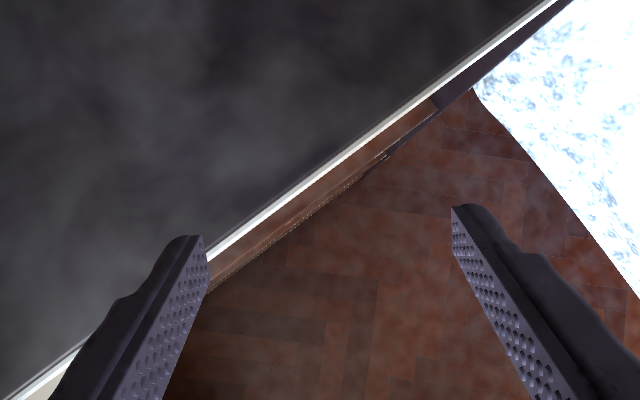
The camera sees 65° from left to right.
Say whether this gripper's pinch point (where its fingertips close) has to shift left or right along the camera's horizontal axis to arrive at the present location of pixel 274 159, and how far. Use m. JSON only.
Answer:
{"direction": "left", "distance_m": 0.023}

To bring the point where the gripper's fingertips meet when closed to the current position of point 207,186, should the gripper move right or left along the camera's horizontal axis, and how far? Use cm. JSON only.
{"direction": "left", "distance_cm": 5.2}

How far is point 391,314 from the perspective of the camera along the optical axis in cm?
124.7

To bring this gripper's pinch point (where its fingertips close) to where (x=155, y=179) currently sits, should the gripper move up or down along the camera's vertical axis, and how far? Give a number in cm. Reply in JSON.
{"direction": "up", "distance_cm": 2.3}

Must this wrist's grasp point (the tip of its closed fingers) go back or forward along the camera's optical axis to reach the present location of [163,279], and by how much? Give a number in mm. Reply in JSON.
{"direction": "back", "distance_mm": 30}

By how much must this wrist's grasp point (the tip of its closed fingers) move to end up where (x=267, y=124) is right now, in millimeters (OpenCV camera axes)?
(-26, -48, 58)

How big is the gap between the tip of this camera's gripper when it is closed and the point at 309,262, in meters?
1.087

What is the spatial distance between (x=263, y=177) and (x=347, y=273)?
3.435 ft

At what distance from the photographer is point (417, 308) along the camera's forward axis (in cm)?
125.3

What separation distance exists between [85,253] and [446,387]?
1187 mm

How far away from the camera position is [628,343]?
1.279 m

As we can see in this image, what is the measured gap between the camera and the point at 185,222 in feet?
0.722

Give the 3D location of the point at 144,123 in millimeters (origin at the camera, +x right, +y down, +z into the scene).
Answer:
(-77, -34, 222)

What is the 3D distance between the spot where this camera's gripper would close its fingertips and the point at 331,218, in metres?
1.091

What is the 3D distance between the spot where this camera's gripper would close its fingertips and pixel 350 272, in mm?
1097

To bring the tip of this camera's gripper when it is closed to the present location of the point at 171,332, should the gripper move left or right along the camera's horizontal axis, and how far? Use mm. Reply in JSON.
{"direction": "left", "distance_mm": 40}

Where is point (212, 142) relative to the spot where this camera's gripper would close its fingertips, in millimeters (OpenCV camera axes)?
(-50, -40, 56)

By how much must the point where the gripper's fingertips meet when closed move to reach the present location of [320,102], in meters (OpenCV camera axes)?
(-0.002, -0.058, 0.061)

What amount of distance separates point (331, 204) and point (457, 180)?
1.074 feet

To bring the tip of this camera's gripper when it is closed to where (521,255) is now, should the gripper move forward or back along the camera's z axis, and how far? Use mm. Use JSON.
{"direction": "back", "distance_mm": 42}
